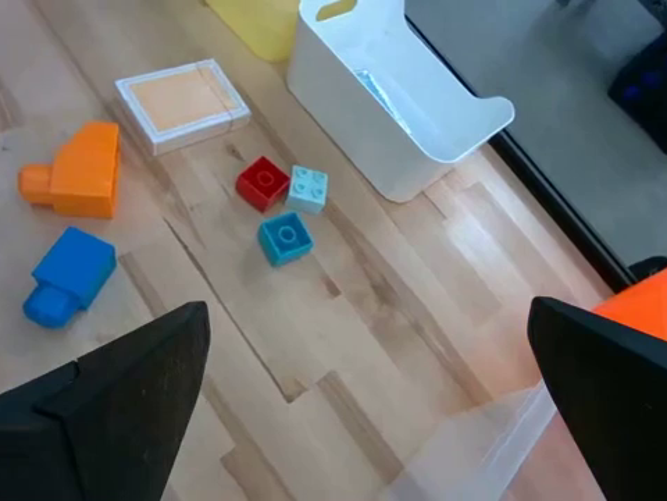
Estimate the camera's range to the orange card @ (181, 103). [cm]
In this image, the depth of the orange card @ (181, 103) is roughly 37.4 cm.
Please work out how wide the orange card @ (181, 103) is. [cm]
The true width of the orange card @ (181, 103) is 9.4 cm.
